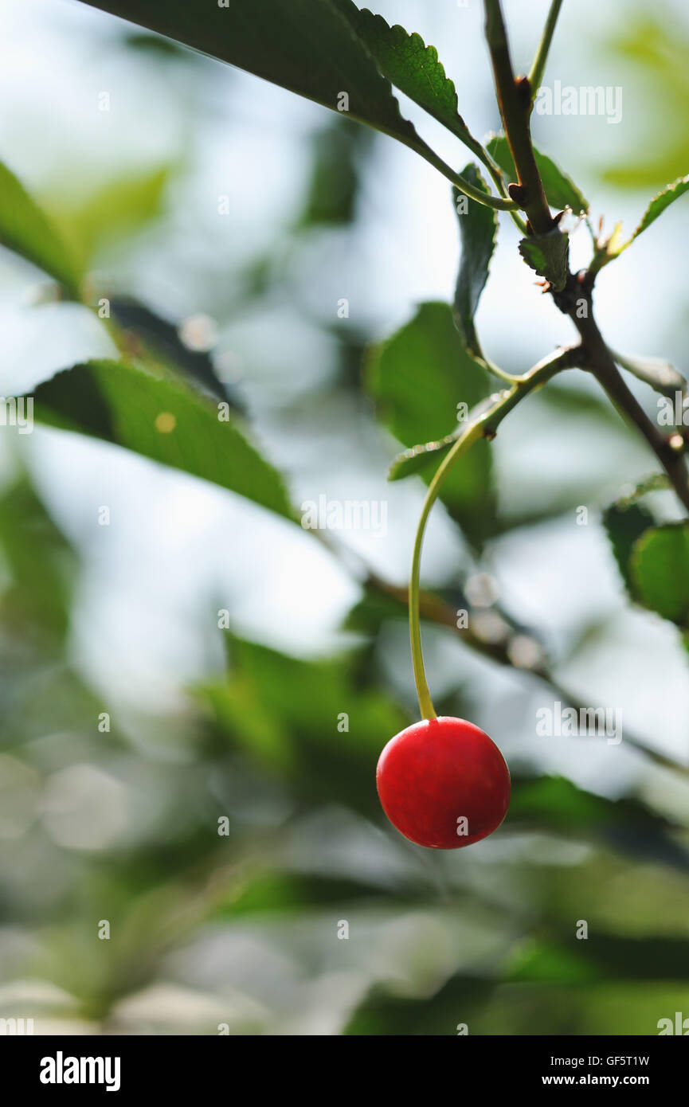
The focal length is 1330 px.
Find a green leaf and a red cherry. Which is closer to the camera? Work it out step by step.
Green leaf: pixel (166, 439), depth ~ 21.7 cm
Red cherry: pixel (443, 783), depth ~ 17.2 cm
Comparison: 17.2 < 21.7
Answer: red cherry
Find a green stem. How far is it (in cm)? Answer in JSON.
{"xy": [436, 486], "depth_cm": 17.3}
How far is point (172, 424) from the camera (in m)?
0.22
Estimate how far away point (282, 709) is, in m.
0.28
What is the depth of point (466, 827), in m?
0.17
